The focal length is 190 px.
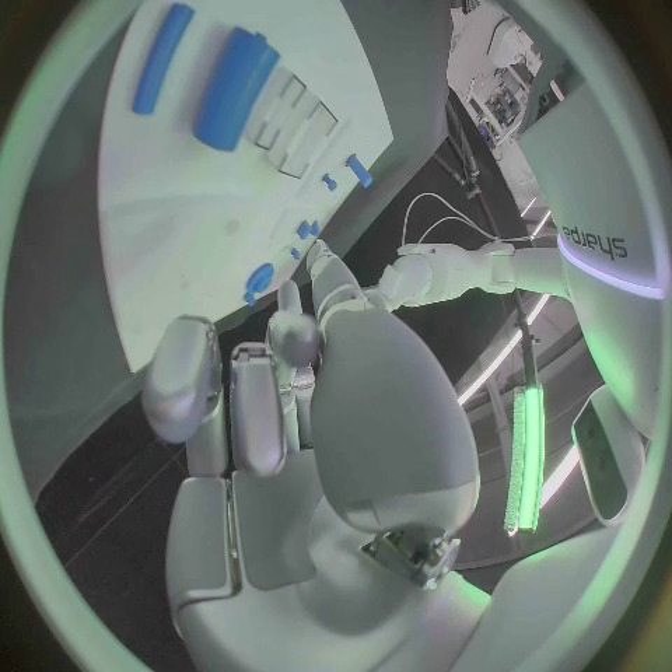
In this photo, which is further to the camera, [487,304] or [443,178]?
[487,304]

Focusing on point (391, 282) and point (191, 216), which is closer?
point (191, 216)

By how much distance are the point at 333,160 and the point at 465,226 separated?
0.658 metres

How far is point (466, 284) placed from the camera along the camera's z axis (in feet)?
1.244

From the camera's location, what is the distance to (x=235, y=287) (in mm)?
300

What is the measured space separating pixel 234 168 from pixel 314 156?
0.101m

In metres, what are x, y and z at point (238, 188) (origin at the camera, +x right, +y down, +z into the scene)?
(-0.088, -0.114, 0.149)

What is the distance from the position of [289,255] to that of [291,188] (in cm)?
17.5

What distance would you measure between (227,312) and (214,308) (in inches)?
2.10

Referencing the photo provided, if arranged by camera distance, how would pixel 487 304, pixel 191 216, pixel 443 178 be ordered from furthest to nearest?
pixel 487 304
pixel 443 178
pixel 191 216

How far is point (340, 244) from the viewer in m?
0.615

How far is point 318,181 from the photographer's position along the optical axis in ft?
0.763

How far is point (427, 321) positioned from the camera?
0.897 metres

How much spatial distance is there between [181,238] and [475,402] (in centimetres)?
333.1

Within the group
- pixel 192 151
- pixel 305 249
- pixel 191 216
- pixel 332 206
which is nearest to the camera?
pixel 192 151

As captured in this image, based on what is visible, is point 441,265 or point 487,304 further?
point 487,304

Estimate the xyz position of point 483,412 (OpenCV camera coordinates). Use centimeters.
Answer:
(227.1, 90.8, 212.7)

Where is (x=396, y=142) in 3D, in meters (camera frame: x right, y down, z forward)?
(0.135, -0.309, 0.285)

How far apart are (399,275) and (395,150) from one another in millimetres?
223

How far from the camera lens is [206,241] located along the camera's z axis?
16.7 centimetres

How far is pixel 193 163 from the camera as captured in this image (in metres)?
0.095

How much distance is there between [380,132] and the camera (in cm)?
22.7

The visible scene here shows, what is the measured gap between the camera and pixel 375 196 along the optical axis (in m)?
0.481
